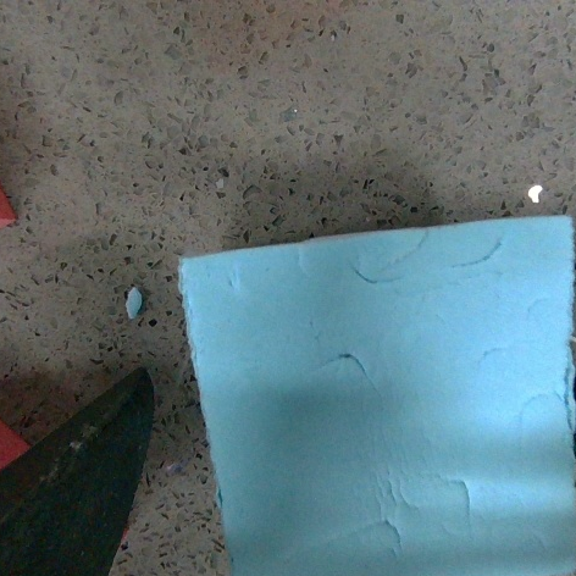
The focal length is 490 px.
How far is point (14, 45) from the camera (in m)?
0.118
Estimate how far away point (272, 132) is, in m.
0.124
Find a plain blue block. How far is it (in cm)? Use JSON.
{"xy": [386, 372], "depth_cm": 7.3}
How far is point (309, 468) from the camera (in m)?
0.073
